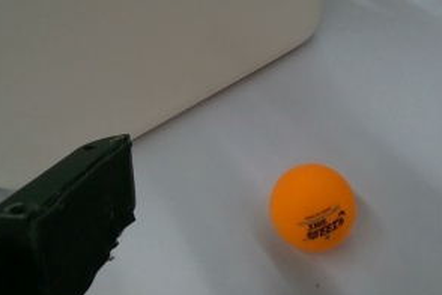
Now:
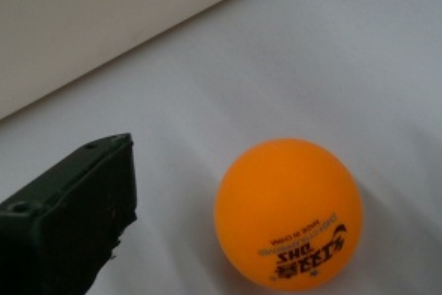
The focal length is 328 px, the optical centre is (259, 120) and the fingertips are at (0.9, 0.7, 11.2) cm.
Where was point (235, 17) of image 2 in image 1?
[272, 78]
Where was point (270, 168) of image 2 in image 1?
[303, 179]
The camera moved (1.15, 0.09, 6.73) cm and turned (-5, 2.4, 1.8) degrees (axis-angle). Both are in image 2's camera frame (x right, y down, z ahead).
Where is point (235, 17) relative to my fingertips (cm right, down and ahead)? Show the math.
In image 1: (272, 78)
Lens distortion: small
With the camera's turn undone = (272, 78) rotated by (5, -2.4, -1.8) degrees = (257, 48)
Disparity in y = 48 − 17 = 31 px
Pixels from centre = 48 − 120 = -72 px
Depth = (focal length × move down − pixels from centre × move ahead) / disparity = (328 × 0.09 − (-72) × 6.73) / 31 = (29.52 − (-484.56)) / 31 = 514.08 / 31 = 16.6 cm
Right of the camera = (x − centre x) × depth / focal length = (235 − 259) × 16.6 / 328 = -1.2 cm
Down from the camera = (y − centre y) × depth / focal length = (17 − 120) × 16.6 / 328 = -5.2 cm
Offset = (right, down, depth) − fingertips = (-1.2, -5.2, 16.6) − (0.9, 0.7, 11.2) = (-2.1, -5.9, 5.4) cm
Between the fingers? no
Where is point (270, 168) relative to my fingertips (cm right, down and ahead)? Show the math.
In image 1: (303, 179)
Lens distortion: small
With the camera's turn undone = (303, 179) rotated by (5, -2.4, -1.8) degrees = (290, 148)
Disparity in x = 290 − 270 = 20 px
Pixels from centre = 290 − 259 = 31 px
Depth = (focal length × move right − pixels from centre × move ahead) / disparity = (328 × 1.15 − 31 × 6.73) / 20 = (377.2 − 208.63) / 20 = 168.57 / 20 = 8.4 cm
Right of the camera = (x − centre x) × depth / focal length = (270 − 259) × 8.4 / 328 = 0.3 cm
Down from the camera = (y − centre y) × depth / focal length = (168 − 120) × 8.4 / 328 = 1.2 cm
Offset = (right, down, depth) − fingertips = (0.3, 1.2, 8.4) − (0.9, 0.7, 11.2) = (-0.6, 0.5, -2.8) cm
Between the fingers? maybe
